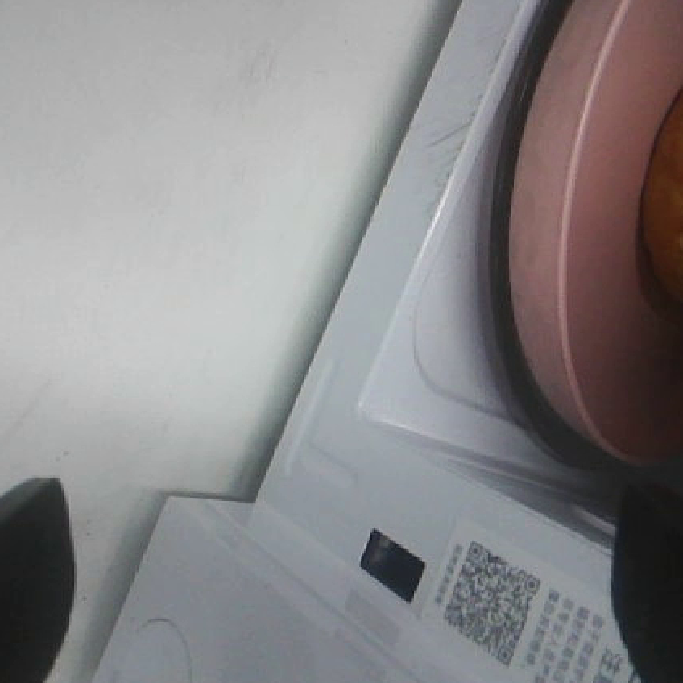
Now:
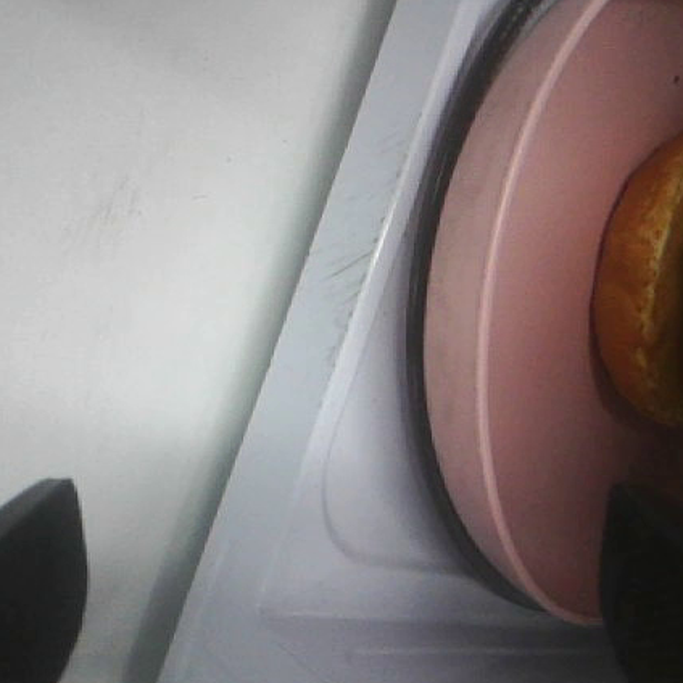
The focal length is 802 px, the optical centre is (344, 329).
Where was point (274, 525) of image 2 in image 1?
[376, 347]
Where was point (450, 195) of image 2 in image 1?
[545, 73]
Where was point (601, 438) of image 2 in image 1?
[637, 319]
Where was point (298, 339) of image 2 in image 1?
[398, 199]
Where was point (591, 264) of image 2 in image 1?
[644, 162]
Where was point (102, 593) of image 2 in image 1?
[220, 404]
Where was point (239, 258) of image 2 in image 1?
[346, 131]
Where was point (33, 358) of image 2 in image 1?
[186, 192]
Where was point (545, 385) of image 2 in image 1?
[596, 263]
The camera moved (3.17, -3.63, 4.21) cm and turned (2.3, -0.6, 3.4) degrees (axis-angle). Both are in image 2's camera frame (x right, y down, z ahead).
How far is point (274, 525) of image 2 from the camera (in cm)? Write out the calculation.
Match in image 1: (376, 347)
Lens distortion: small
Without the rotation = (376, 347) rotated by (-2.3, 0.6, -3.4) degrees = (386, 377)
Parallax in y = 377 - 525 = -148 px
Pixels from centre = 377 - 329 = 48 px
Depth = (focal length * move down - pixels from centre * move ahead) / parallax = (802 * (-3.63) - 48 * 4.21) / (-148) = (-2911.26 - 202.08) / (-148) = -3113.34 / (-148) = 21.0 cm
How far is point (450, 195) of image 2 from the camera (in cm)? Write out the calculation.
Match in image 1: (545, 73)
Lens distortion: small
Without the rotation = (545, 73) rotated by (-2.3, 0.6, -3.4) degrees = (537, 96)
Parallax in y = 96 - 195 = -99 px
Pixels from centre = 96 - 329 = -233 px
Depth = (focal length * move down - pixels from centre * move ahead) / parallax = (802 * (-3.63) - (-233) * 4.21) / (-99) = (-2911.26 - (-980.93)) / (-99) = -1930.33 / (-99) = 19.5 cm
